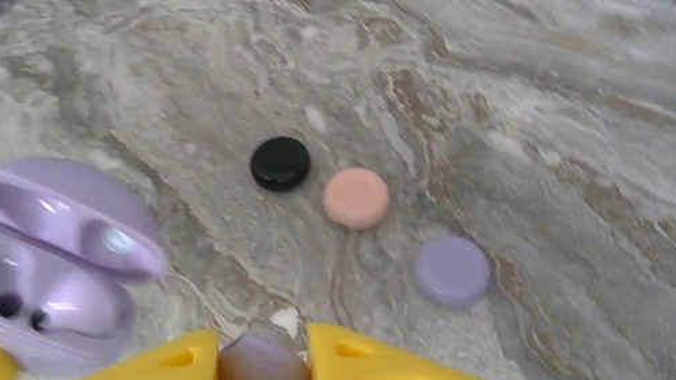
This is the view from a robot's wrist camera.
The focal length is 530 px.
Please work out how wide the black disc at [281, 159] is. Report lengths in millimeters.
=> 47 mm
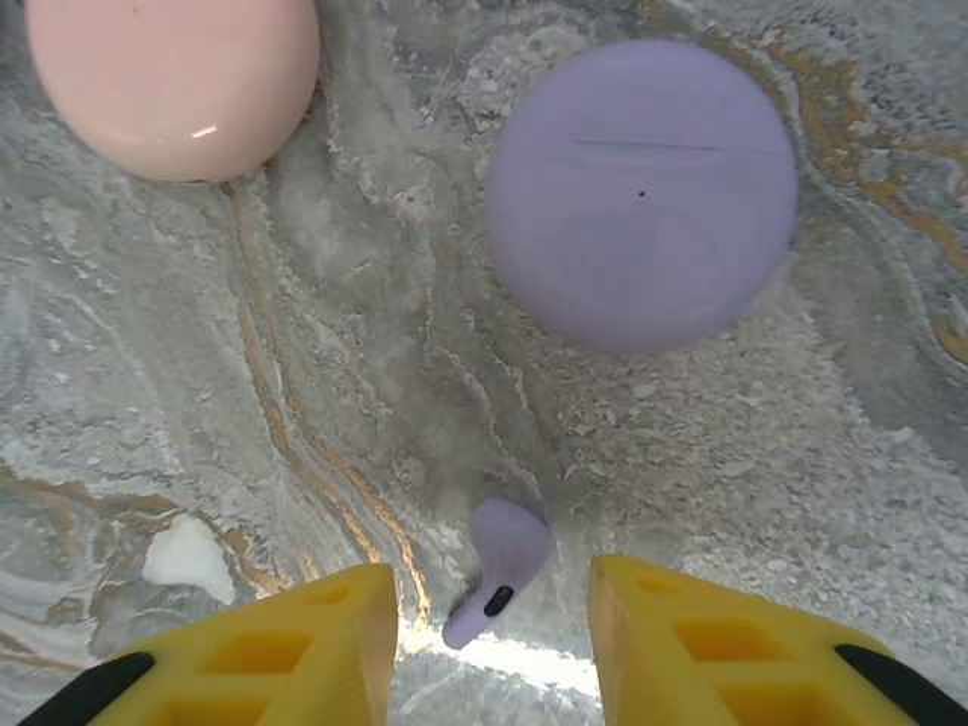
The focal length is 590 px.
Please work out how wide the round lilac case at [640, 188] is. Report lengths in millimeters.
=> 47 mm
